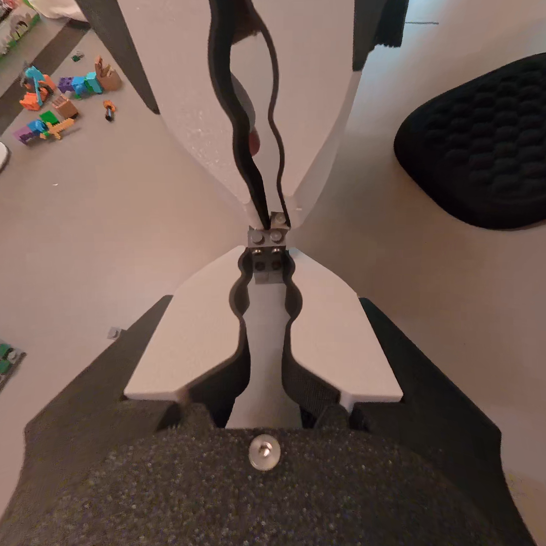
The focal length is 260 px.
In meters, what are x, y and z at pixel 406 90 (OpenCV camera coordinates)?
(0.126, -0.172, 0.249)

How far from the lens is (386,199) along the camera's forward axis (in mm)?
206

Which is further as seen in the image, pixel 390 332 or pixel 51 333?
pixel 51 333

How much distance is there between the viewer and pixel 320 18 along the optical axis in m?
0.07

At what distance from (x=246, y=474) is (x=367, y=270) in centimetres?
16.0

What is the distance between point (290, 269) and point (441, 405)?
2.64 inches

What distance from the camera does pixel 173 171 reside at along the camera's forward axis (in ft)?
0.78

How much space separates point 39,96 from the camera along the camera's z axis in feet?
0.95

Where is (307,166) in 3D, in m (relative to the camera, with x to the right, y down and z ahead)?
(0.012, -0.036, 0.089)

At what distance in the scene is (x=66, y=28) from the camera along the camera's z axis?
0.36 meters

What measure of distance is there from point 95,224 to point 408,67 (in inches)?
13.03

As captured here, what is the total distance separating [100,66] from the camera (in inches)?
10.96

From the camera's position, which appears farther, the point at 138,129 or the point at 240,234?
the point at 138,129

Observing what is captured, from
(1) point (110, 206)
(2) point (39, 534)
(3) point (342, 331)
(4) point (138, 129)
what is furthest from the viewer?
(4) point (138, 129)

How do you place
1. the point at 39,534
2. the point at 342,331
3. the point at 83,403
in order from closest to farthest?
the point at 39,534 < the point at 83,403 < the point at 342,331

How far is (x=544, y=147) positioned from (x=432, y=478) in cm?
24.7

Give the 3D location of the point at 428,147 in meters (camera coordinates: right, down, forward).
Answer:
(0.117, -0.095, 0.200)

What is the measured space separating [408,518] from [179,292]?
8.1 cm

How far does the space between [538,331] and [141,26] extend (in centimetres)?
23.8

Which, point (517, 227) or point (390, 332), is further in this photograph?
point (517, 227)

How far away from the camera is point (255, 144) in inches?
5.82

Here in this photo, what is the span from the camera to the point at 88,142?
0.26 m

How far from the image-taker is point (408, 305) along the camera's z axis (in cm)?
17.4
